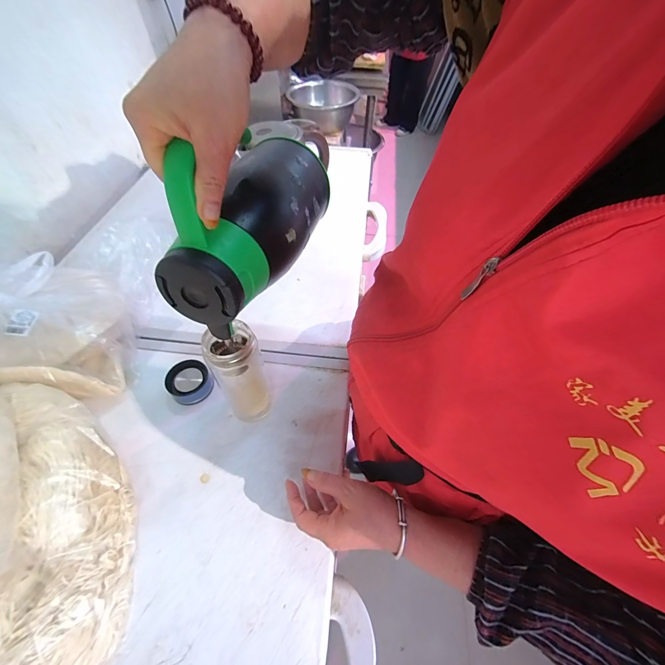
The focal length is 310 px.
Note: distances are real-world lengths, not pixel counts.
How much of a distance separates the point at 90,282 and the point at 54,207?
0.372 metres

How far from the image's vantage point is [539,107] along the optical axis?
0.157 meters

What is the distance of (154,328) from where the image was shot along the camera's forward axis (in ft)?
1.914

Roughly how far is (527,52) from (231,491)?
51.1 cm

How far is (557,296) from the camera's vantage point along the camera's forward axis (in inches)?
4.92

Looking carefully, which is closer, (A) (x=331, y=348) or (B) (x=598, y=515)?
(B) (x=598, y=515)

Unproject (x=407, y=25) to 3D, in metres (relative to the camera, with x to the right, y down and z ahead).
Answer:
(0.069, -0.283, 0.286)

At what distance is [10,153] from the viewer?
64.1 cm

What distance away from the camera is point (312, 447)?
1.510 feet

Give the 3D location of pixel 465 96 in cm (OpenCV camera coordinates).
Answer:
(8.8, -15.5, 20.3)

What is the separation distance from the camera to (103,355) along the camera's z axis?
1.617ft

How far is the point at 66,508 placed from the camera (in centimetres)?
33.8

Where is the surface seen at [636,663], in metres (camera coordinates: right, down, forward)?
(0.213, 0.232, 0.217)

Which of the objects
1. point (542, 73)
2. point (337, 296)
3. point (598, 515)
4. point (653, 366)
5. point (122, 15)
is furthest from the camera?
point (122, 15)

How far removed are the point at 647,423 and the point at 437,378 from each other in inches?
4.22

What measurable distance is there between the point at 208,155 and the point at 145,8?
1.246 meters

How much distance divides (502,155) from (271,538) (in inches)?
17.95

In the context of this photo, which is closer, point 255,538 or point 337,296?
point 255,538

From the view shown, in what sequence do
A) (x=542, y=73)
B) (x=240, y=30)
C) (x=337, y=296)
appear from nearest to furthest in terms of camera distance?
(x=542, y=73) → (x=240, y=30) → (x=337, y=296)

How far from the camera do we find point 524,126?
16.3 centimetres

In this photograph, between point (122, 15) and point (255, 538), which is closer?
point (255, 538)

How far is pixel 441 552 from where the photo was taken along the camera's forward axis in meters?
0.293
